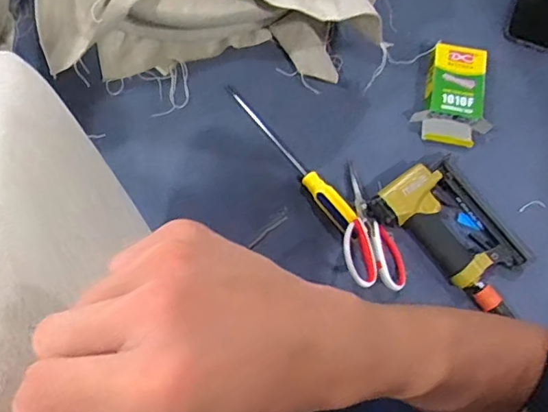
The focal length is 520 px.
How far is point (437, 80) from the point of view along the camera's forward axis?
0.762m

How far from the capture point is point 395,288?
68.6 centimetres

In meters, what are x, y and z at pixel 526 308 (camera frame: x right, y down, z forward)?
(0.326, 0.133, 0.686)

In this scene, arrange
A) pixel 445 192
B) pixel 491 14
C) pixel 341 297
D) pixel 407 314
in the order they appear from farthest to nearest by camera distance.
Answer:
pixel 491 14 > pixel 445 192 > pixel 407 314 > pixel 341 297

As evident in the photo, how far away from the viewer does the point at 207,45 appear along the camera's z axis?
777 millimetres

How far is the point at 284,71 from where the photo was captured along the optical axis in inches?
30.65

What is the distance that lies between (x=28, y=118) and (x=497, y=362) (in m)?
0.363

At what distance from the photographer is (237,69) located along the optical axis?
2.579ft

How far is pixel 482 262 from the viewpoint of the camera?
27.49 inches

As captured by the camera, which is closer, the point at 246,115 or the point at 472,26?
the point at 246,115

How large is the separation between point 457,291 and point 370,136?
0.246 meters

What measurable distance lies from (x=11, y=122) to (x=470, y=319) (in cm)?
33.2

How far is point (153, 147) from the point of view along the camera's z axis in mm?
744

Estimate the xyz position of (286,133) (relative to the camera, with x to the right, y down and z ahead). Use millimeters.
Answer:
(18, -106, 754)

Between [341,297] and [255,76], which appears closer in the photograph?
[341,297]

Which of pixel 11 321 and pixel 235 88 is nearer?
pixel 11 321

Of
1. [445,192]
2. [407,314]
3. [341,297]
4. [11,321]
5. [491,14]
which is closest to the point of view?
[11,321]

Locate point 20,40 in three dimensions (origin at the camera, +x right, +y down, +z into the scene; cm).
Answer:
(-38.4, -25.0, 76.6)

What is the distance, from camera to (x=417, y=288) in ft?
2.336

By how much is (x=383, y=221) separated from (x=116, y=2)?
440 millimetres

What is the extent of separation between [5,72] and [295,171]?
0.402m

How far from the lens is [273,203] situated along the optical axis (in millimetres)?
731

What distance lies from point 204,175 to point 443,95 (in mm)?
365
